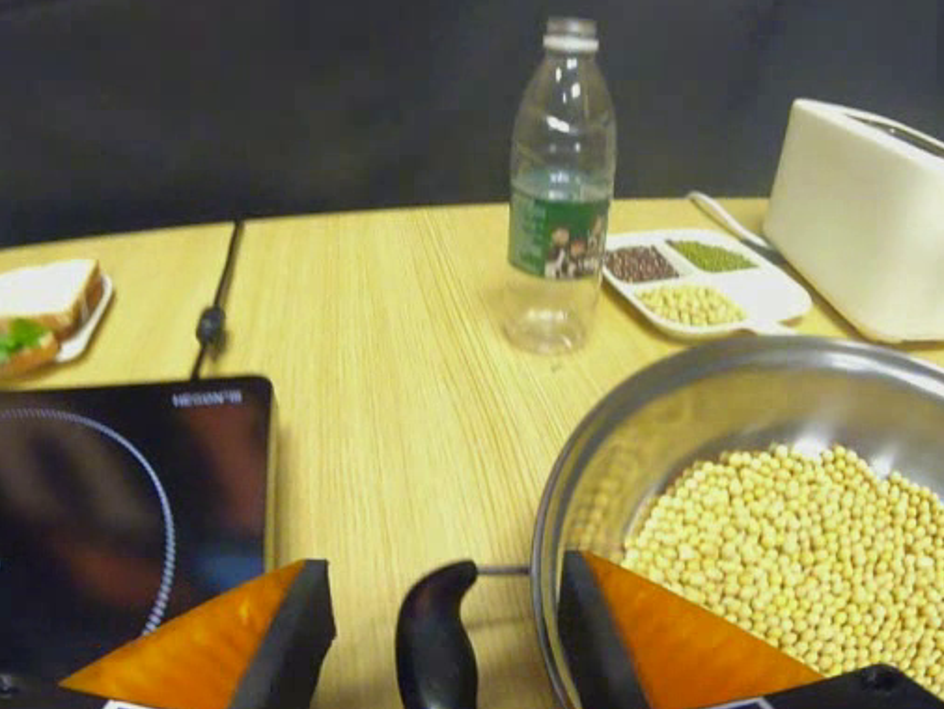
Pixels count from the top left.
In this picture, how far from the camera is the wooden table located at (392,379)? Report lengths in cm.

37.3 cm

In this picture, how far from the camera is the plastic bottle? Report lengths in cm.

32.9 cm

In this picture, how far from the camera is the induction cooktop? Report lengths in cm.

18.6 cm

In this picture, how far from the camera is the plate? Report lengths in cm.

40.7 cm

